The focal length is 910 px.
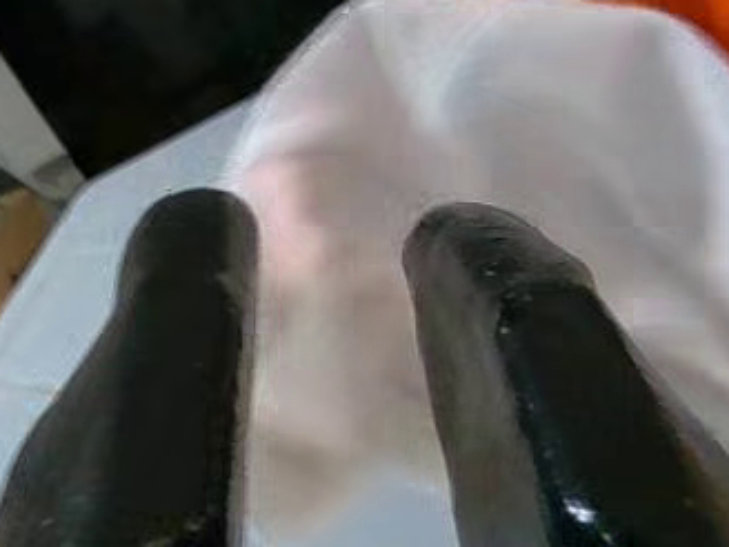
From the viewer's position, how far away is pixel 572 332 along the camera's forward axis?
73 millimetres

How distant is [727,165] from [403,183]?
4.1cm

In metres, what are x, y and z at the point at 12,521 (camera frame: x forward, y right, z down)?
(0.062, -0.024, 0.017)

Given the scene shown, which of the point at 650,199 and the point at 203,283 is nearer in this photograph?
the point at 203,283

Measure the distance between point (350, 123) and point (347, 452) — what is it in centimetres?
4.5

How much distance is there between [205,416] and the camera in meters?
0.064

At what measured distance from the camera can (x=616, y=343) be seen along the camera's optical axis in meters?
0.073

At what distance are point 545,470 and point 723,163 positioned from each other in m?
0.067

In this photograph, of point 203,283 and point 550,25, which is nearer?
point 203,283

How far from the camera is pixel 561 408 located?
6.7 cm

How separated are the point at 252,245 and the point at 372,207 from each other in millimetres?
38

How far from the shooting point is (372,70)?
0.129 meters

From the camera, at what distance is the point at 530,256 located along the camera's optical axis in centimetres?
8.3

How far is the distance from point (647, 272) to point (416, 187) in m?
0.032

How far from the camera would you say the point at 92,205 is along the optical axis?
2.348ft

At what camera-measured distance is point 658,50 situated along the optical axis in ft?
0.391

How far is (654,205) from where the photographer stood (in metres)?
0.121

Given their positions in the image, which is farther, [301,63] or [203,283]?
[301,63]

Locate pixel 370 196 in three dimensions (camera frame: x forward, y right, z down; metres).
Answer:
(0.125, 0.001, -0.011)

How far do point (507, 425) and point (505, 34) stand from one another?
0.231 ft

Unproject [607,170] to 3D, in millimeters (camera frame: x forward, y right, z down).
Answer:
(123, 32, -14)
